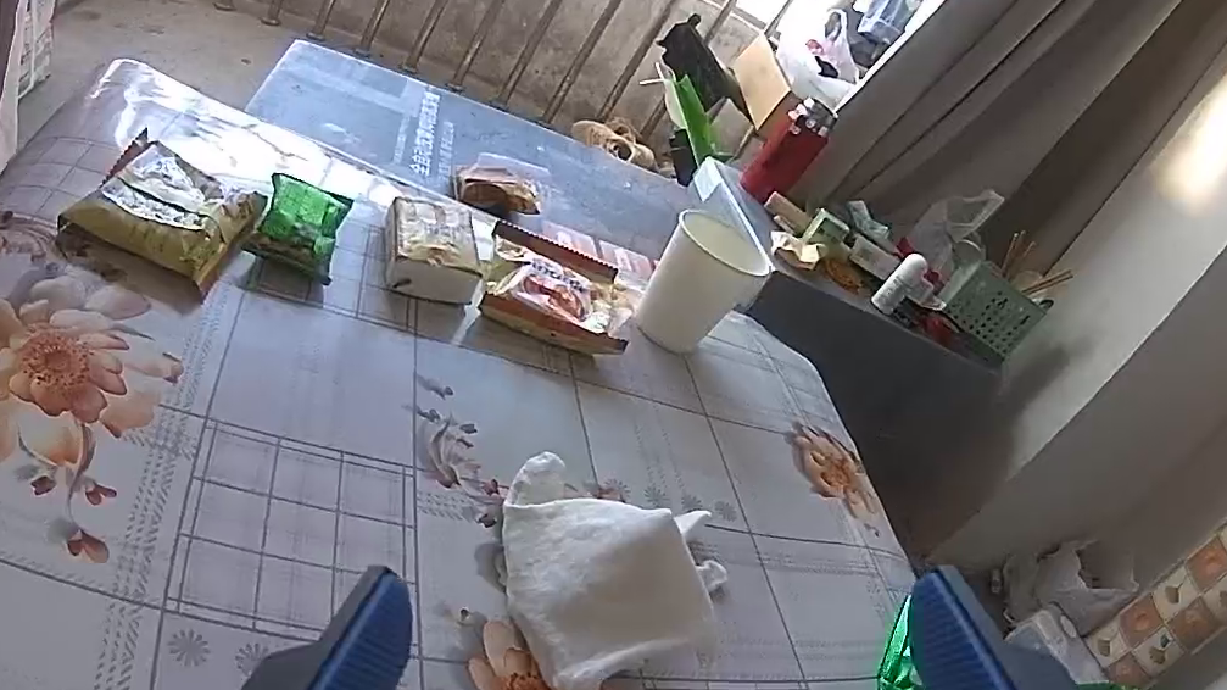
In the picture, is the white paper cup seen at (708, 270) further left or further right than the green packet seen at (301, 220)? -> right
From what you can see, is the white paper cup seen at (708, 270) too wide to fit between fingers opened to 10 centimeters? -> No.
